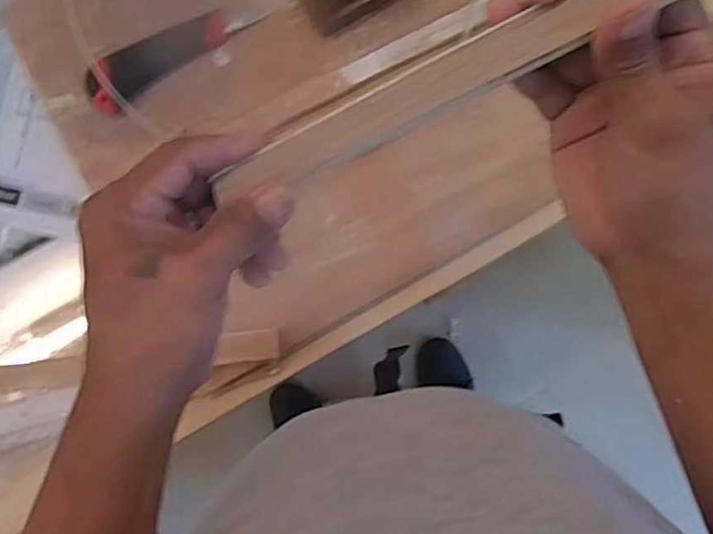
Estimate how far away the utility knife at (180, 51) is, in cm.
56.5
